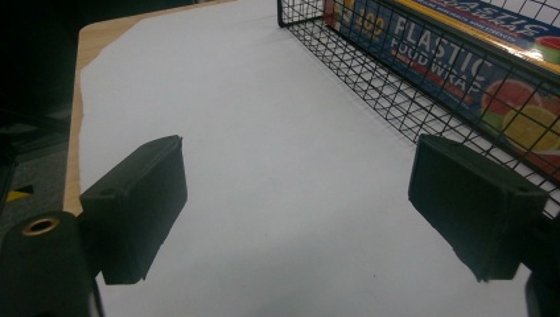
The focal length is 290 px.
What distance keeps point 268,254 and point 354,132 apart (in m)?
0.110

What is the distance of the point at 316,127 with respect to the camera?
0.214 m

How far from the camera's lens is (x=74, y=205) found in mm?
176

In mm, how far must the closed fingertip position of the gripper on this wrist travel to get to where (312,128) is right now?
108

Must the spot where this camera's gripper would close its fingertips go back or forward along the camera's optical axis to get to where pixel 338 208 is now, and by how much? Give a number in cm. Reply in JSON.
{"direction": "forward", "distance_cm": 5.6}

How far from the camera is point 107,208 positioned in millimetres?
66

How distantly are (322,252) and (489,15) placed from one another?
0.200m

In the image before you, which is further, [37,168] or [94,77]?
[37,168]

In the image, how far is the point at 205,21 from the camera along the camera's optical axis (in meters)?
0.363

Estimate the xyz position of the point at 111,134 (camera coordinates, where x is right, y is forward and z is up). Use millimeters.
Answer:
(-126, 213, 18)

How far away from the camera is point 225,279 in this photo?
137mm

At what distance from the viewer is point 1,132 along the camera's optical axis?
1.145 m

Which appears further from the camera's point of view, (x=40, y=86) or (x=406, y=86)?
(x=40, y=86)

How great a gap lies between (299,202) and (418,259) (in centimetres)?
6.7

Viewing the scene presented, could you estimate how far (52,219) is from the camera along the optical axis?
0.065m

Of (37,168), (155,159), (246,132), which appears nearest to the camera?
(155,159)

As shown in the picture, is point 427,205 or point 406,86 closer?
point 427,205

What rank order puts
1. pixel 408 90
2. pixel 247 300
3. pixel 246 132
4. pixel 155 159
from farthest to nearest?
pixel 408 90 → pixel 246 132 → pixel 247 300 → pixel 155 159

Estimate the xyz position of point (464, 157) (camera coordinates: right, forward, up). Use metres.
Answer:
(0.052, 0.081, 0.000)

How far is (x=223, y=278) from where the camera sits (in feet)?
0.450

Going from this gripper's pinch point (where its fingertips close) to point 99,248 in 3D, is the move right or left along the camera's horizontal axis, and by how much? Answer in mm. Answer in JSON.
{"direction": "left", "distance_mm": 49}

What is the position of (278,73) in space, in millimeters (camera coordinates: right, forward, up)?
(-2, 270, 80)

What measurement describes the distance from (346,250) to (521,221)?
89mm

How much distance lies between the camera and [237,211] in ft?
0.537

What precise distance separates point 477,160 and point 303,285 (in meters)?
0.092

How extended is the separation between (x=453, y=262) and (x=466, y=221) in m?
0.080

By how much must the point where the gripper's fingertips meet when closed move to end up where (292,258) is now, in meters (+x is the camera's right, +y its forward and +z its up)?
(0.001, 0.036, -0.054)
